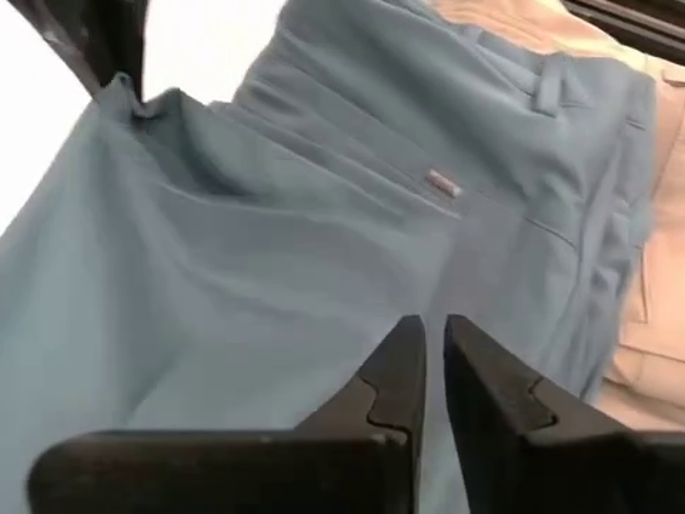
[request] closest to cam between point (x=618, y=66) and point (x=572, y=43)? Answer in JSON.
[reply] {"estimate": "point (x=618, y=66)"}
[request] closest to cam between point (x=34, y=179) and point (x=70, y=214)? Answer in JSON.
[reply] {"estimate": "point (x=70, y=214)"}
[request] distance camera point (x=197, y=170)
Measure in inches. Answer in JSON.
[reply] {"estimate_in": 9.8}
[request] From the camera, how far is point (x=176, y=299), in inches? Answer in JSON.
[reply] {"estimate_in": 9.4}
